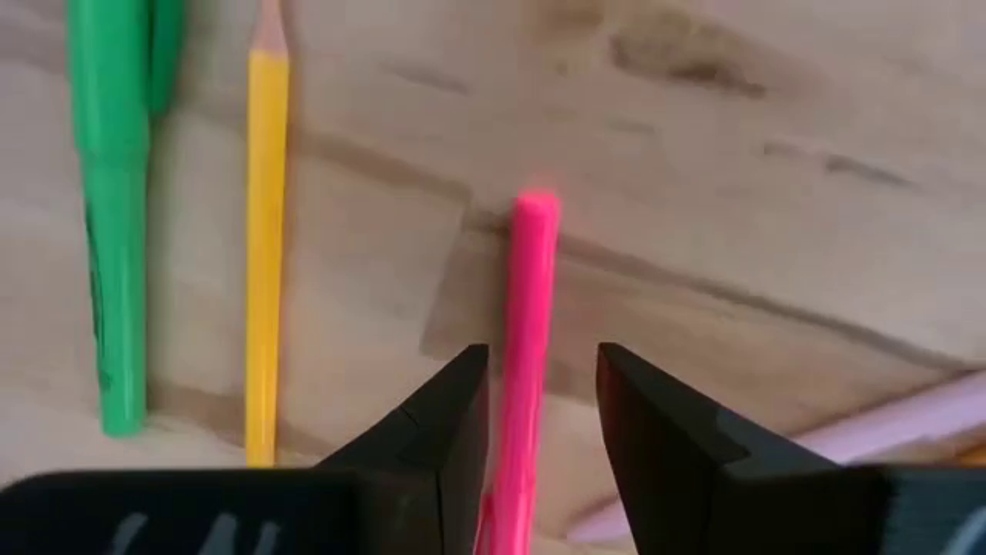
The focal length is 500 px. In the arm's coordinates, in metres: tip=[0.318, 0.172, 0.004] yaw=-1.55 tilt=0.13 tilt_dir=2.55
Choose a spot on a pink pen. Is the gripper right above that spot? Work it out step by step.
Pink pen: pixel (532, 310)
Going straight down, the gripper lands at: (550, 344)
Gap right in the picture ~ -0.004 m
Gap up in the picture ~ 0.009 m
Picture right, in the arm's axes = (cos(yaw), sin(yaw)) = (cos(-1.55), sin(-1.55)) = (0.021, -1.000)
Picture up, in the arm's axes = (-sin(yaw), cos(yaw)) = (1.000, 0.021)
Move = gap right * picture right + gap up * picture up = -0.004 * (0.021, -1.000) + 0.009 * (1.000, 0.021) = (0.009, 0.004) m
New position = tip + move = (0.318, 0.172) + (0.009, 0.004) = (0.327, 0.176) m
Length of the move = sqrt(0.009**2 + 0.004**2) = 0.010 m
Lined up (within 0.02 m)? 0.010 < 0.02, so yes
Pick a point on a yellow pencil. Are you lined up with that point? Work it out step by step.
Yellow pencil: pixel (265, 232)
Going straight down, the gripper lands at: (550, 344)
Gap right in the picture ~ -0.060 m
Gap up in the picture ~ 0.027 m
Picture right, in the arm's axes = (cos(yaw), sin(yaw)) = (cos(-1.55), sin(-1.55)) = (0.021, -1.000)
Picture up, in the arm's axes = (-sin(yaw), cos(yaw)) = (1.000, 0.021)
Move = gap right * picture right + gap up * picture up = -0.060 * (0.021, -1.000) + 0.027 * (1.000, 0.021) = (0.026, 0.061) m
New position = tip + move = (0.318, 0.172) + (0.026, 0.061) = (0.344, 0.233) m
Length of the move = sqrt(0.026**2 + 0.061**2) = 0.066 m
Lined up (within 0.02 m)? 0.066 >= 0.02, so no
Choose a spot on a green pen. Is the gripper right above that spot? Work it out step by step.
Green pen: pixel (108, 202)
Going straight down, the gripper lands at: (550, 344)
Gap right in the picture ~ -0.088 m
Gap up in the picture ~ 0.035 m
Picture right, in the arm's axes = (cos(yaw), sin(yaw)) = (cos(-1.55), sin(-1.55)) = (0.021, -1.000)
Picture up, in the arm's axes = (-sin(yaw), cos(yaw)) = (1.000, 0.021)
Move = gap right * picture right + gap up * picture up = -0.088 * (0.021, -1.000) + 0.035 * (1.000, 0.021) = (0.033, 0.089) m
New position = tip + move = (0.318, 0.172) + (0.033, 0.089) = (0.351, 0.261) m
Length of the move = sqrt(0.033**2 + 0.089**2) = 0.095 m
Lined up (within 0.02 m)? 0.095 >= 0.02, so no
